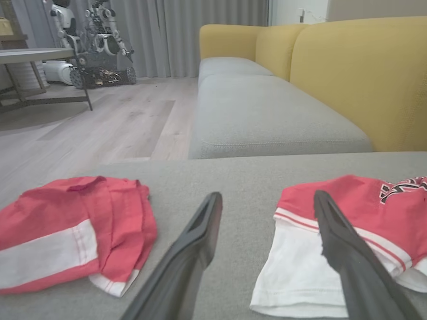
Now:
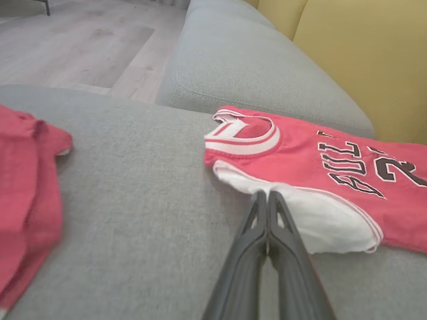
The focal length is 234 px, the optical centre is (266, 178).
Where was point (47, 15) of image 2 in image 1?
[91, 110]
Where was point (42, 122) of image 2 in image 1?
[137, 180]
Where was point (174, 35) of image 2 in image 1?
[191, 101]
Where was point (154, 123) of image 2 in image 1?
[192, 171]
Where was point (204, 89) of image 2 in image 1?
[221, 141]
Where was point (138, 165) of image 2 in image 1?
[188, 196]
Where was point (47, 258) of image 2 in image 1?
[152, 247]
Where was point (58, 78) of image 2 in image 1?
[110, 157]
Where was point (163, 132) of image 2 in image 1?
[199, 175]
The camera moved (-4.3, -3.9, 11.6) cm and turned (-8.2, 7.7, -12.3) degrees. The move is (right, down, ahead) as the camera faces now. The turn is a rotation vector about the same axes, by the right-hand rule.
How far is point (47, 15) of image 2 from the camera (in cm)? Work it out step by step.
Match in image 1: (91, 110)
Lens distortion: too large to triangulate
Depth by eye ~ 143.7 cm
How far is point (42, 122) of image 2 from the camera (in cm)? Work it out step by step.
Match in image 1: (137, 180)
Lens distortion: too large to triangulate
Depth by eye ~ 15.2 cm
